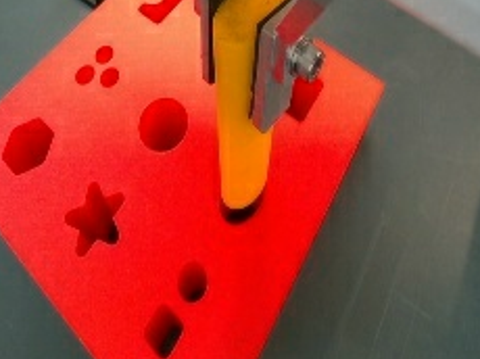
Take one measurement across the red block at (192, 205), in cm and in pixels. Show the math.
True size ~ 22.9 cm
Opposite edges: (8, 94), (298, 269)
Apparent size = sqrt((298 - 8)**2 + (269 - 94)**2) = 339 px
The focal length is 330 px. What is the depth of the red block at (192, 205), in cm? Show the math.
Depth = focal length * true size / apparent size = 330 * 22.9 / 339 = 22.3 cm
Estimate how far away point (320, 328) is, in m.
0.223
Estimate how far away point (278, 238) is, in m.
0.199
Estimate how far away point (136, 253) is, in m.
0.196
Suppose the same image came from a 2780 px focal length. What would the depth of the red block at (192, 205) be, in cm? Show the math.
Depth = focal length * true size / apparent size = 2780 * 22.9 / 339 = 187.8 cm
